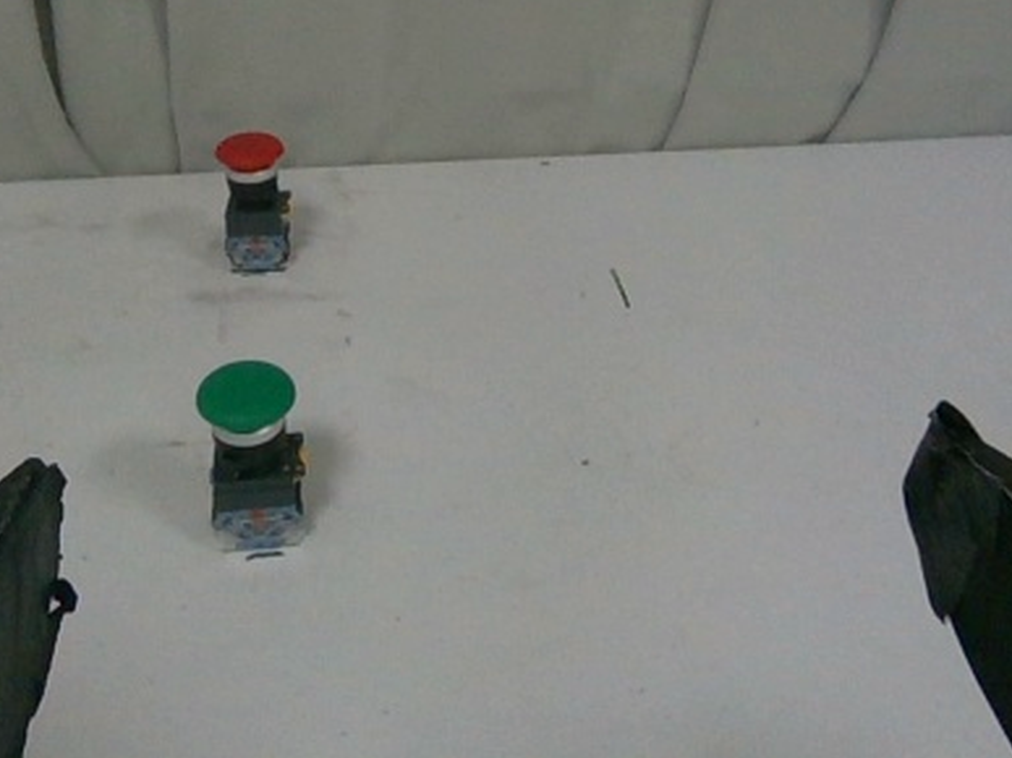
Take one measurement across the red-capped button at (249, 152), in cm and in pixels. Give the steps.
True span ≈ 3.8 cm
Endpoints: (215, 152), (283, 152)
Span in pixels = 283 − 215 = 68 px
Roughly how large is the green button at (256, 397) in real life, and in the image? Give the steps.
True span ≈ 3.7 cm
Endpoints: (197, 397), (294, 397)
Span in pixels = 294 − 197 = 97 px
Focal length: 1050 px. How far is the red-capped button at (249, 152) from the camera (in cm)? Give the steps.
Depth = focal length × true span ÷ span in pixels = 1050 × 3.8 ÷ 68 = 58.7 cm
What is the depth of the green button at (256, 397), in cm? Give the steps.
Depth = focal length × true span ÷ span in pixels = 1050 × 3.7 ÷ 97 = 40.1 cm
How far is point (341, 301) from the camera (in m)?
0.583
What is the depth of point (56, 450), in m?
0.486
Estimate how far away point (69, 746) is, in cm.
35.8
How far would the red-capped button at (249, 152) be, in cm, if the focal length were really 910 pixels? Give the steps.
Depth = focal length × true span ÷ span in pixels = 910 × 3.8 ÷ 68 = 50.9 cm
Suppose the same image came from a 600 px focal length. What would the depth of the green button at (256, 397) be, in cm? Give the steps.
Depth = focal length × true span ÷ span in pixels = 600 × 3.7 ÷ 97 = 22.9 cm
